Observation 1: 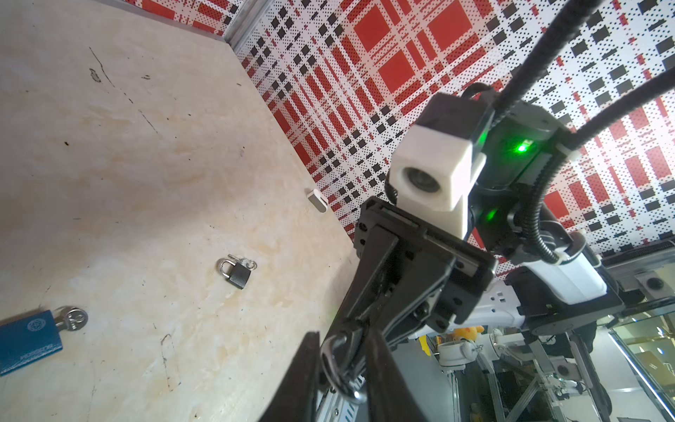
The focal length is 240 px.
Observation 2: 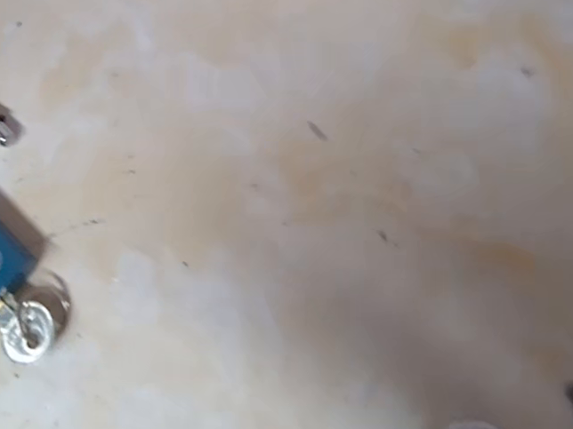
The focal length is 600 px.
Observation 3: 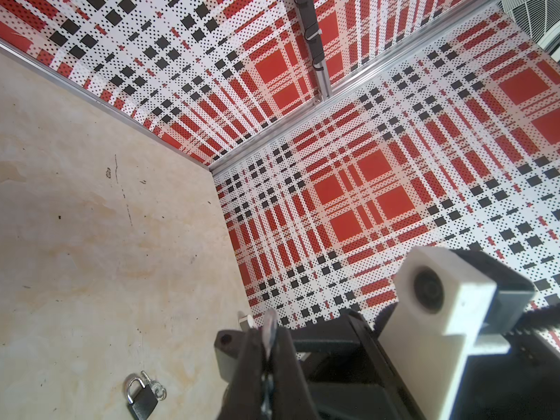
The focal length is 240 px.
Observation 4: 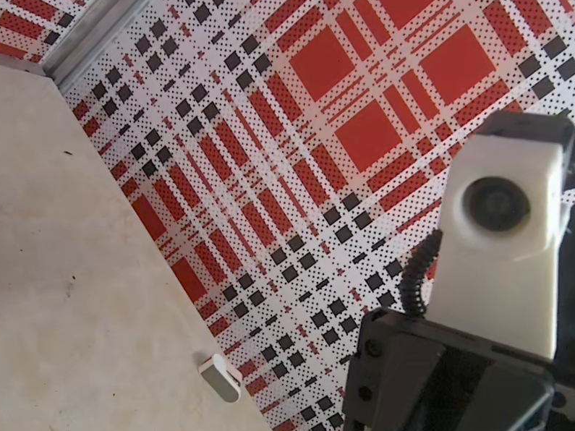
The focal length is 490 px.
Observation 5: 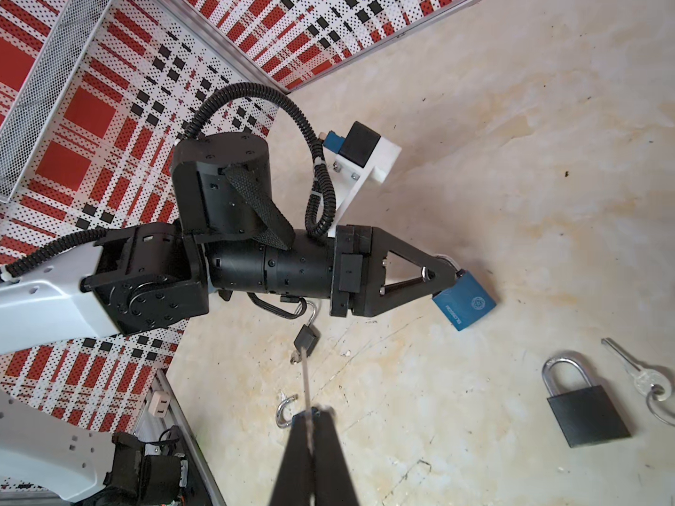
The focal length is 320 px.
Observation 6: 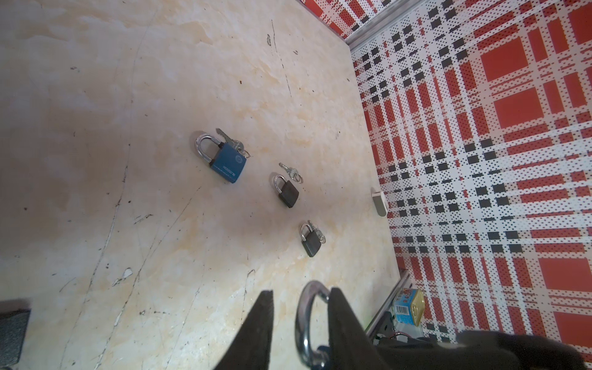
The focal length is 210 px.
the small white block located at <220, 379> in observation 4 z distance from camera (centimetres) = 63
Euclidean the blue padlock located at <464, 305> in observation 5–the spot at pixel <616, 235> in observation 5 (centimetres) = 11
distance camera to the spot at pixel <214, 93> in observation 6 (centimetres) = 28
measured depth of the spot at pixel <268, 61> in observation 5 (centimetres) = 77
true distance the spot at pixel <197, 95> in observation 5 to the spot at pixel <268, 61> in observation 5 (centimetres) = 19
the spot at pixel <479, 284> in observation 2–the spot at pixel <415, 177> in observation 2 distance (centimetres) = 3
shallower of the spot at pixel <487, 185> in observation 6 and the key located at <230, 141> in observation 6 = key located at <230, 141> in observation 6
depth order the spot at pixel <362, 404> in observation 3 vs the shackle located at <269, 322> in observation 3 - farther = spot at pixel <362, 404> in observation 3
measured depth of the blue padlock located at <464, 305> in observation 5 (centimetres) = 28
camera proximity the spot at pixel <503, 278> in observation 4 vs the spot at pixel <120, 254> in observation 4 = spot at pixel <503, 278> in observation 4
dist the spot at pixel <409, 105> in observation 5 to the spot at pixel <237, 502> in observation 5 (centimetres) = 55
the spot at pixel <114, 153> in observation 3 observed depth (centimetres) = 45
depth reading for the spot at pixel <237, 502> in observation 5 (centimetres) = 40
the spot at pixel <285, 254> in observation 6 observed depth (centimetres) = 32
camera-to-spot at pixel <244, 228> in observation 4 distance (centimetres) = 76
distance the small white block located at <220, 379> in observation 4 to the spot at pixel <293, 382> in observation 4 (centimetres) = 16
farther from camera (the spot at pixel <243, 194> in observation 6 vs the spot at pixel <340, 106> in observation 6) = spot at pixel <340, 106> in observation 6
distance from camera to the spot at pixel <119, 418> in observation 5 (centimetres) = 70
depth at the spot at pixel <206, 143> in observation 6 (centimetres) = 26
